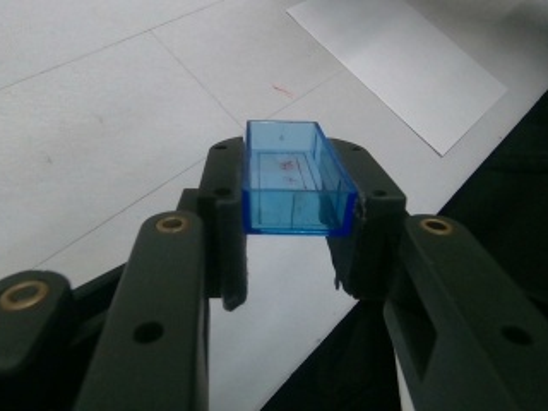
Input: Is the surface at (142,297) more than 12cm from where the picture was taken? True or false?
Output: false
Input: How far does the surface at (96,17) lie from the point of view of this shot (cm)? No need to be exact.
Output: It's 22cm away.
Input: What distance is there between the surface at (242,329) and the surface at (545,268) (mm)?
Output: Best guess: 194mm.
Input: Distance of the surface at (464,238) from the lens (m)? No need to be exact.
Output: 0.08m, roughly.
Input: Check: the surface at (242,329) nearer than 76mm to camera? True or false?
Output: false
